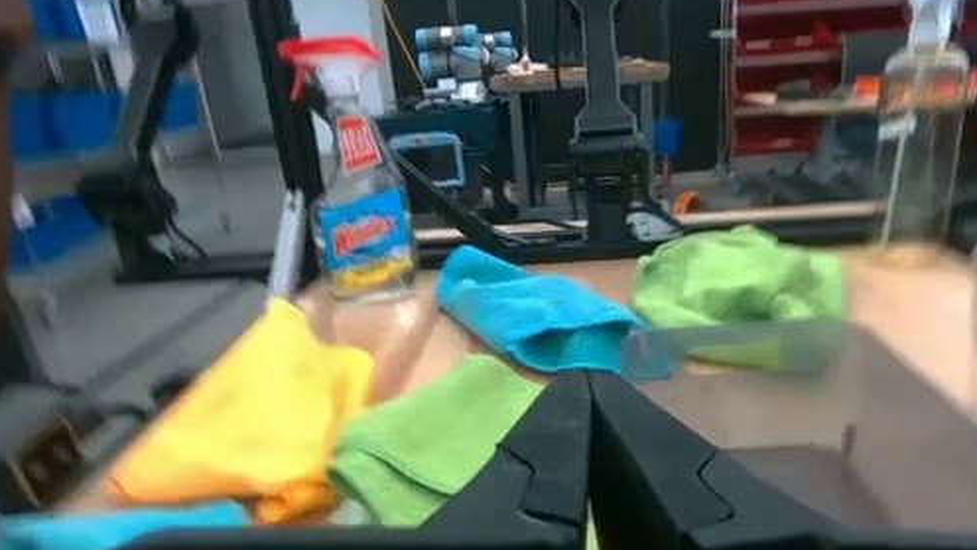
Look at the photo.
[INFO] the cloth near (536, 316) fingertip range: 16 inches.
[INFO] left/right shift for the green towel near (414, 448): Left: 3 inches.
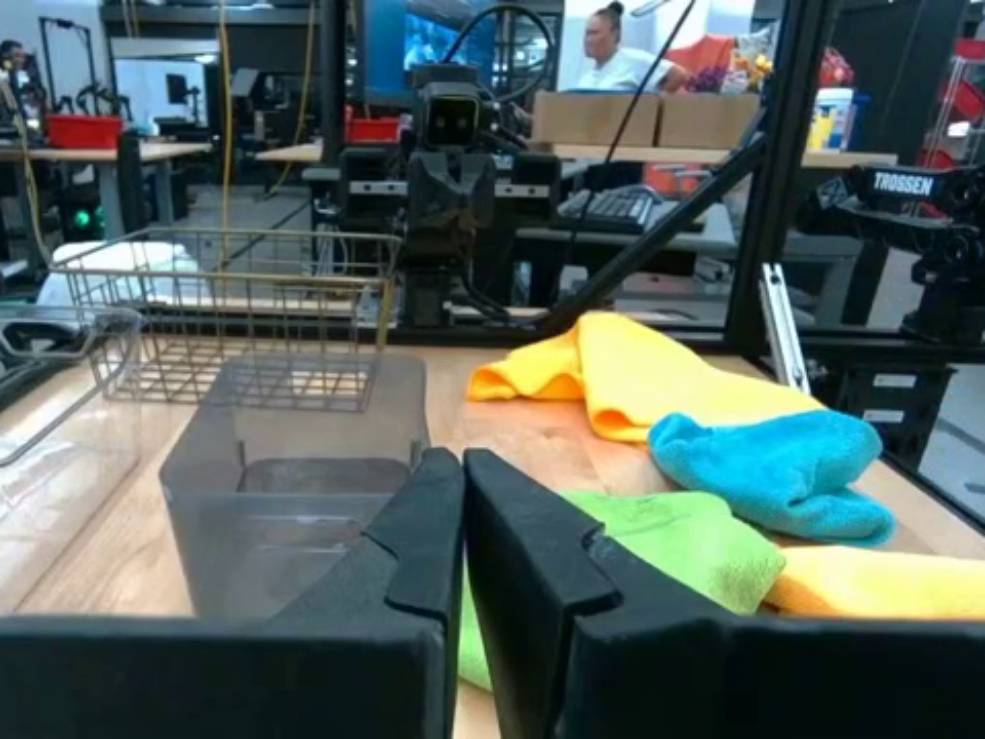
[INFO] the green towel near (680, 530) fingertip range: 11 inches.
